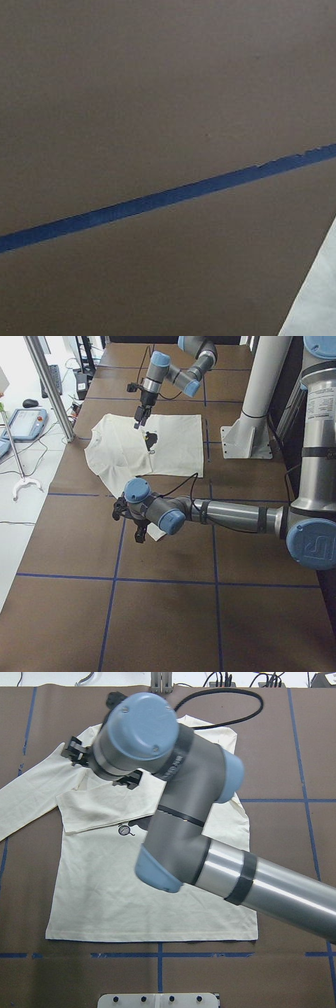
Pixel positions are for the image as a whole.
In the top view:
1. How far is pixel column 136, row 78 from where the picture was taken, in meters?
From where the picture was taken, pixel column 136, row 78 is about 0.339 meters away.
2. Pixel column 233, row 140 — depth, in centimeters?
The depth of pixel column 233, row 140 is 33.6 centimeters.
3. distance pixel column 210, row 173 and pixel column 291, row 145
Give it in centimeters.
The straight-line distance between pixel column 210, row 173 and pixel column 291, row 145 is 6.1 centimeters.
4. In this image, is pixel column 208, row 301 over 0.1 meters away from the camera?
Yep
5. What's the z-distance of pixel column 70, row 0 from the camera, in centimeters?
The camera sees pixel column 70, row 0 at a depth of 34.5 centimeters.
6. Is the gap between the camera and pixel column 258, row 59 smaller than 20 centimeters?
Nope
